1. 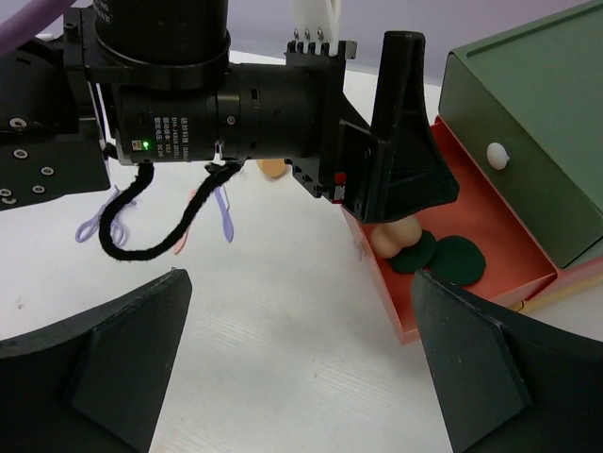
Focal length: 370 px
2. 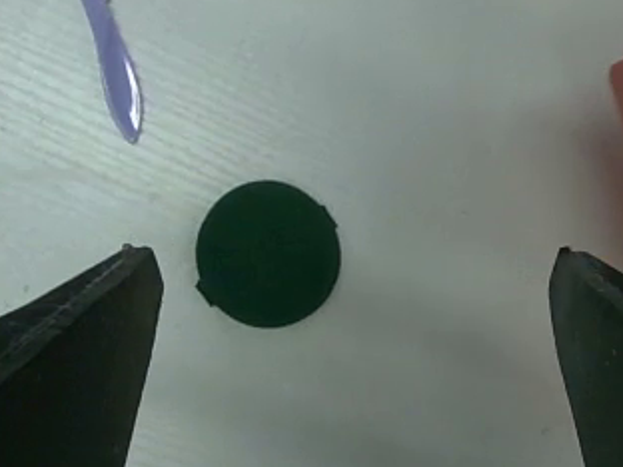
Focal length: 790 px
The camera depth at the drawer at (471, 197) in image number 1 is 0.391 m.
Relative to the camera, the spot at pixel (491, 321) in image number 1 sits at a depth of 0.088 m.
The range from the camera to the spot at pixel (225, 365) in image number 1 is 0.420 m.
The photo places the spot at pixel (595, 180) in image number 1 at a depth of 0.229 m.
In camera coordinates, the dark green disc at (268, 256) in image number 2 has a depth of 0.290 m.
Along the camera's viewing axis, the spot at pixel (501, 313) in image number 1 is 0.094 m out.
